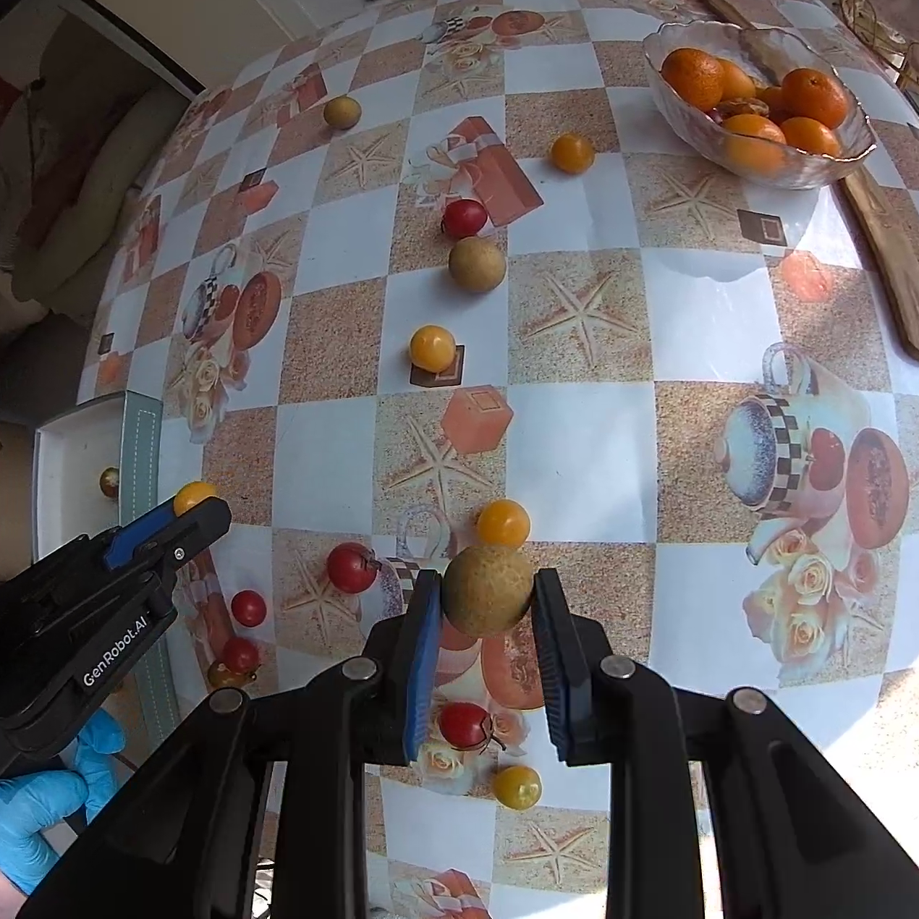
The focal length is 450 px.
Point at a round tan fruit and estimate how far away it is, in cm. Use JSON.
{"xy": [485, 580], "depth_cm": 10.9}
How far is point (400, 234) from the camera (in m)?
0.215
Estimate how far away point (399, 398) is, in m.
0.205
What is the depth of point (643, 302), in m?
0.178
